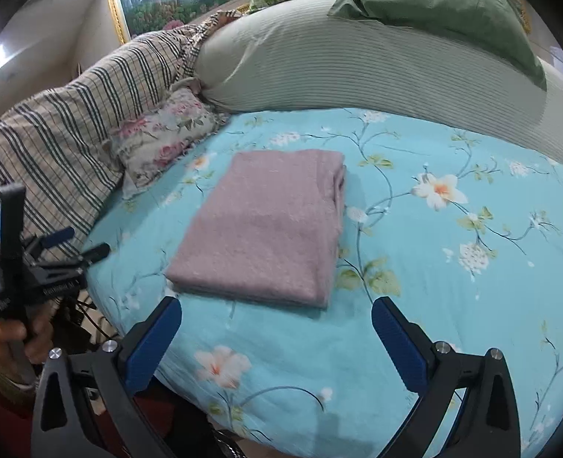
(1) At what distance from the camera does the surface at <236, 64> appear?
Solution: 58.3 centimetres
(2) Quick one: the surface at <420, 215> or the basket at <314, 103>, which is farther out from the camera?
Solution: not in this picture
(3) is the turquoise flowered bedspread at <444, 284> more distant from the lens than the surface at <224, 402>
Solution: yes
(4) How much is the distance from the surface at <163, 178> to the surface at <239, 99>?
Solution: 38.4 centimetres
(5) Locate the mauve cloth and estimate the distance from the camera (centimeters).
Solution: <267, 225>, 28.8 centimetres
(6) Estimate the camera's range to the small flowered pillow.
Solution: 58.5 centimetres
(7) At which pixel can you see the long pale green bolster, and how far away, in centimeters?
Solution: <352, 66>, 47.0 centimetres
